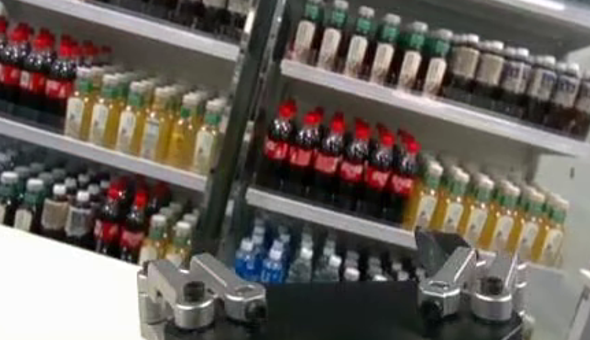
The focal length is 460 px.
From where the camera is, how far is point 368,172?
1215mm

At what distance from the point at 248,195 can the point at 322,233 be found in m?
0.35

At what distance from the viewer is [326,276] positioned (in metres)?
1.24

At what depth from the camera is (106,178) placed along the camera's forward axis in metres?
1.45

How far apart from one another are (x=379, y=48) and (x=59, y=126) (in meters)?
0.90

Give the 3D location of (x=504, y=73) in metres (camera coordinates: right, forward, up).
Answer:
(0.562, 1.176, 0.258)

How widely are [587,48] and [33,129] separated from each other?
1620 mm

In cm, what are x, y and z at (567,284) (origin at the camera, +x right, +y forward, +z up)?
(72.5, 118.4, -30.4)

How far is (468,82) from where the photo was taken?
1193 mm

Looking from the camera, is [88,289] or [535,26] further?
[535,26]

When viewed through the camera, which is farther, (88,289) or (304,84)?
(304,84)

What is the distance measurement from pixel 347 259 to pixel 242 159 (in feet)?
1.48

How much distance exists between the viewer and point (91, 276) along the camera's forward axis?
0.47 metres

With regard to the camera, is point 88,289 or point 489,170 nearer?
point 88,289

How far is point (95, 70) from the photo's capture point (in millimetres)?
1250

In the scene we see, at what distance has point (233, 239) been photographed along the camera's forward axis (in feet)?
4.00

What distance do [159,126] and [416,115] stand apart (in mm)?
801

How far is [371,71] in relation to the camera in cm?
120.1

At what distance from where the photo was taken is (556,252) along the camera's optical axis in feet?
3.96

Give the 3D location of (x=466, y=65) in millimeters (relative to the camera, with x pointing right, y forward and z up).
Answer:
(457, 1177, 279)

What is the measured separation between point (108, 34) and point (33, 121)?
1.302 ft
